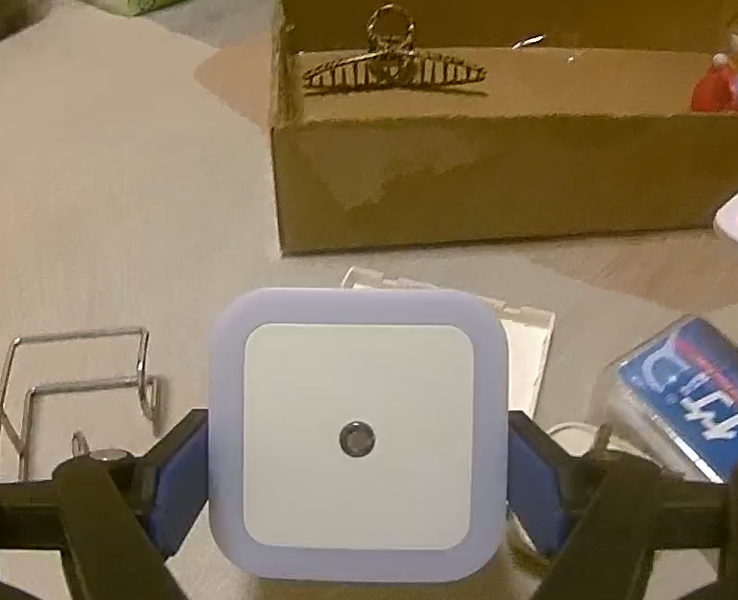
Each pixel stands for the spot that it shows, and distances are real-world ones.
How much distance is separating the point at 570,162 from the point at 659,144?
0.04 metres

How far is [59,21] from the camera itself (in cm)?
51.9

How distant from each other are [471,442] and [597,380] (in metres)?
0.14

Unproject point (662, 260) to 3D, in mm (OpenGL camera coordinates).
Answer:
(136, 17, -302)

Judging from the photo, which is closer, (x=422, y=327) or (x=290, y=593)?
(x=422, y=327)

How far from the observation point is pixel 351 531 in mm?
135

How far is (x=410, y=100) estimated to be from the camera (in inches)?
15.84

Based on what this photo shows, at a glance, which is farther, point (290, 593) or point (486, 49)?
point (486, 49)

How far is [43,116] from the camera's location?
0.40 metres

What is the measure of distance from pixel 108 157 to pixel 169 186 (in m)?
0.05

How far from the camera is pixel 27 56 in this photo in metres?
0.47

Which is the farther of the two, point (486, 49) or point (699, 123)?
point (486, 49)

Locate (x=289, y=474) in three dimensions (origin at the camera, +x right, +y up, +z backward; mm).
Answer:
(-16, -35, -137)

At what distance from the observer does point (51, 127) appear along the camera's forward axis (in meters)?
0.39

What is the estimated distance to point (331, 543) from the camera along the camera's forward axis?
0.443 ft

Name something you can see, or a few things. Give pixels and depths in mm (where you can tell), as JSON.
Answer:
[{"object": "open shallow cardboard box", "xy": [564, 178], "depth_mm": 285}, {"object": "square white night light", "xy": [358, 437], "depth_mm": 138}, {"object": "wire rack", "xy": [71, 386]}, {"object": "blue-labelled clear case", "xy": [722, 399]}]

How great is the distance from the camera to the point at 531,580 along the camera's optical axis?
0.19 metres

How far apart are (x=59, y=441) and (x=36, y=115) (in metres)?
0.26
